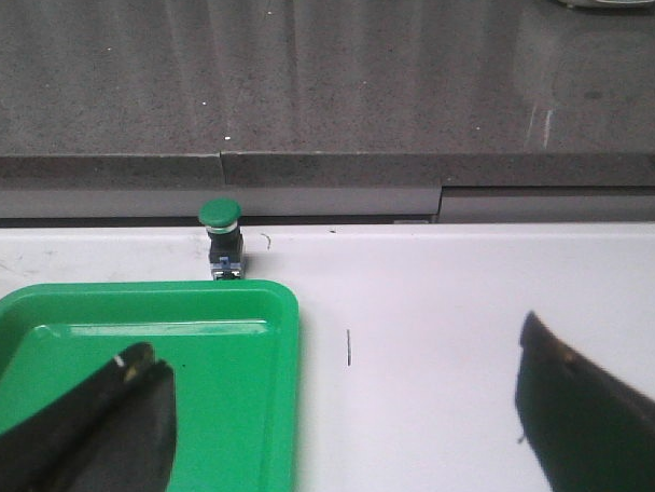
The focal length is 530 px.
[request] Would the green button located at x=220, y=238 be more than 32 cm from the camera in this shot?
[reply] Yes
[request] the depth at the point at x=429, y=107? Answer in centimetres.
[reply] The camera is 59.1 cm from the point at x=429, y=107.
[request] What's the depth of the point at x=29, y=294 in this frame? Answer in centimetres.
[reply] Estimated at 46.3 cm.
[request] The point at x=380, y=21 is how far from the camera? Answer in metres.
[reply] That's 0.808 m.
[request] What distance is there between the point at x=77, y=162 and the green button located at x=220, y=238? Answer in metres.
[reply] About 0.170 m.
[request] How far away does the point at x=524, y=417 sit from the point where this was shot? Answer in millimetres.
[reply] Maybe 113 mm.
